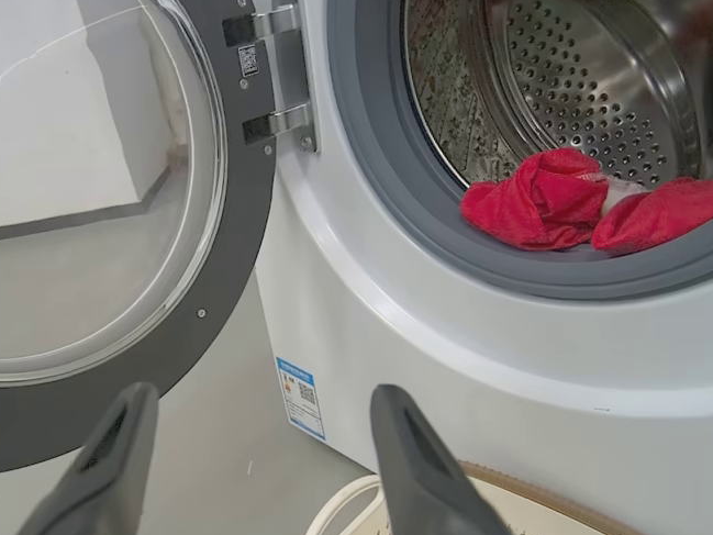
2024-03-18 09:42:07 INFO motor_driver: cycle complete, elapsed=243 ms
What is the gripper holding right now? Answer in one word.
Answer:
Nothing
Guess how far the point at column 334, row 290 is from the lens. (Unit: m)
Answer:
Depth: 0.521 m.
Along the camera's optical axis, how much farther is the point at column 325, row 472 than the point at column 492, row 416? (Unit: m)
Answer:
Around 0.186 m deeper.
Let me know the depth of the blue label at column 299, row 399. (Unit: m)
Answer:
0.658 m from the camera.
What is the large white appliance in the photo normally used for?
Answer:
Washing clothes
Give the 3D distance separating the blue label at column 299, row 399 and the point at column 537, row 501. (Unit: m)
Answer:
I get 0.303 m.
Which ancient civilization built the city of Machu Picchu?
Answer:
Machu Picchu was built by the Inca civilization.
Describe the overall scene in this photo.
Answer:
A front-loading washing machine stands with its round door swung open, and red cloth items rest at the edge of its metal drum. Two dark gripper fingers reach in from the bottom of the view. Part of a pale container with a curved handle can be seen on the floor below the machine.
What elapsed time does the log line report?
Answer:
The log line reports an elapsed time of 243 ms.
